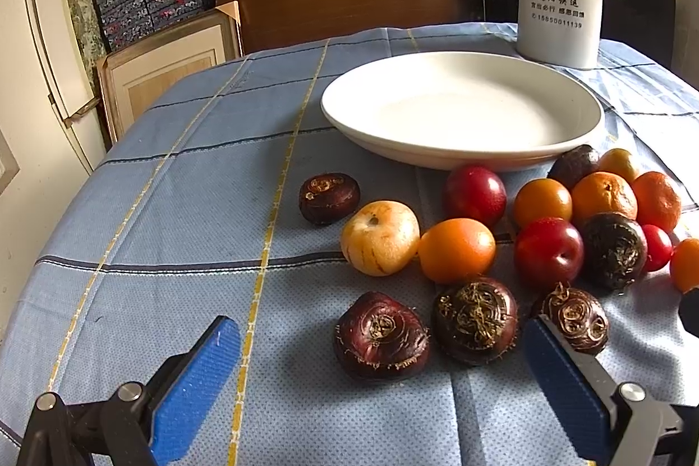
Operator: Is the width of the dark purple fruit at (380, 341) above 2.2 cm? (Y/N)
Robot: Y
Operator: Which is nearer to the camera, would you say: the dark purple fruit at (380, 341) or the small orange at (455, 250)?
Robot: The dark purple fruit
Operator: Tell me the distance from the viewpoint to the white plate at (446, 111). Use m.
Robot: About 0.321 m
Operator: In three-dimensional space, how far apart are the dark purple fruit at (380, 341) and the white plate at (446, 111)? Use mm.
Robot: About 248 mm
